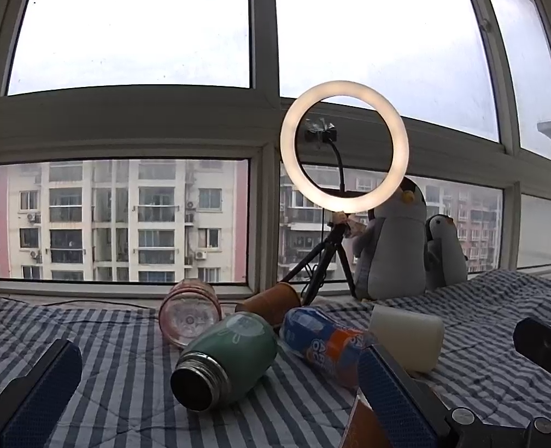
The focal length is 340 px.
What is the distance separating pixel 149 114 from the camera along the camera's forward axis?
63.6 cm

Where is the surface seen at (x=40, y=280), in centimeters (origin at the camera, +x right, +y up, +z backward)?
(-55.0, -13.1, -64.6)

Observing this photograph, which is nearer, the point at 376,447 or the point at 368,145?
the point at 376,447

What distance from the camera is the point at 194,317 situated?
422 millimetres

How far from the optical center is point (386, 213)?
2.448ft

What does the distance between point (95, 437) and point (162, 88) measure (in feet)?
2.105

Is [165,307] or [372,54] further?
[372,54]

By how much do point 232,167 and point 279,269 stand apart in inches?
10.20

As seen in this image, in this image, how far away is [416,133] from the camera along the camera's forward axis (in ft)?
2.658

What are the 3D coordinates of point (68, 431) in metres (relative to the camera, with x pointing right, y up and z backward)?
(-0.168, -0.175, -0.203)

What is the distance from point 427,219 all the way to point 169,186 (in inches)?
26.25

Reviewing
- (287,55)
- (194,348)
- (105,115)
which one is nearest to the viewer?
(194,348)

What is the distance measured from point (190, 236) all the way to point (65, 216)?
30.0 centimetres

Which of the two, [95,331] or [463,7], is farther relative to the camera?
[463,7]

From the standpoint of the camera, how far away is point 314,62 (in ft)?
2.555

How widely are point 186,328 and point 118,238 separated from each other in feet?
1.264

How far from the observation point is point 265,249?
28.79 inches

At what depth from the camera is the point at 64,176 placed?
2.141 feet

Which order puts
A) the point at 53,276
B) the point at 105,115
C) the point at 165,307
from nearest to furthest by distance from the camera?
the point at 165,307
the point at 105,115
the point at 53,276

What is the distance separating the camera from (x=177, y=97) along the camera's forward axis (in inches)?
25.60

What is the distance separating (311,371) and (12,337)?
0.418m

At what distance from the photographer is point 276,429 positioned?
0.258 metres

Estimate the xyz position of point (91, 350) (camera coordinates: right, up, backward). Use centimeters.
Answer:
(-23.5, -16.5, -36.7)
